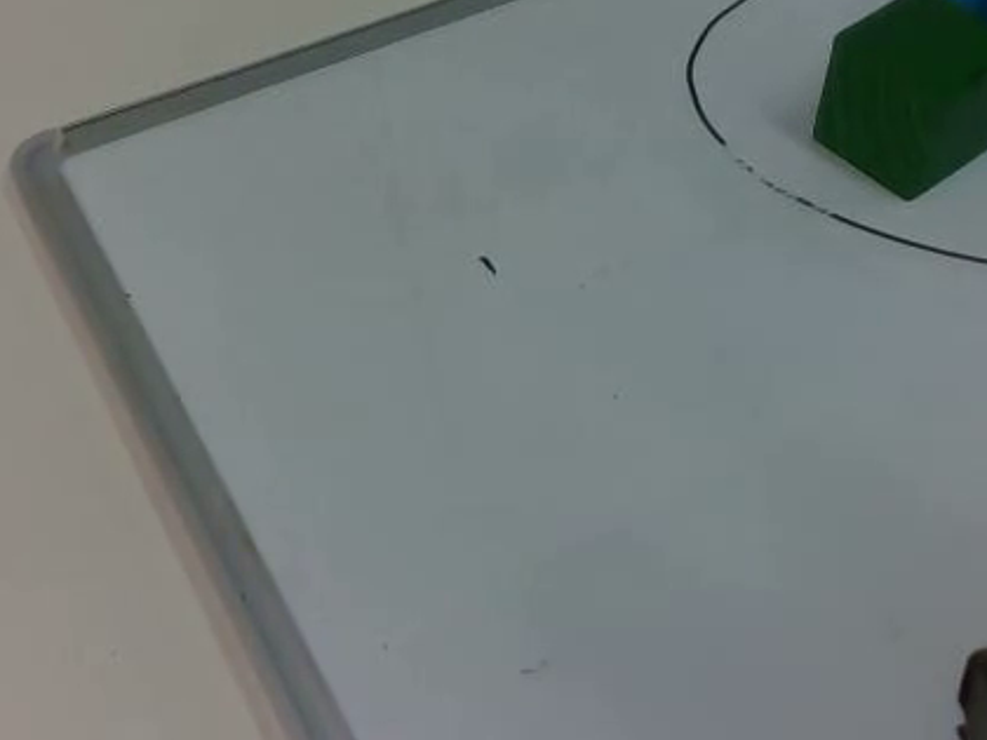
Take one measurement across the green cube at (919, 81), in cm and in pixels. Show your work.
Actual span ~ 6.8 cm
Opposite edges: (864, 172), (965, 7)
Apparent span = sqrt((965 - 864)**2 + (172 - 7)**2) = 193 px
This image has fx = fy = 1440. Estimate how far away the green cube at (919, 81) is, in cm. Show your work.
Depth = focal length * actual span / apparent span = 1440 * 6.8 / 193 = 50.7 cm
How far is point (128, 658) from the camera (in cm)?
42.5
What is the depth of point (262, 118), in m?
0.584
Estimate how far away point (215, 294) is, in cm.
52.0
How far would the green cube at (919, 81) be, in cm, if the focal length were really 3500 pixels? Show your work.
Depth = focal length * actual span / apparent span = 3500 * 6.8 / 193 = 123.3 cm
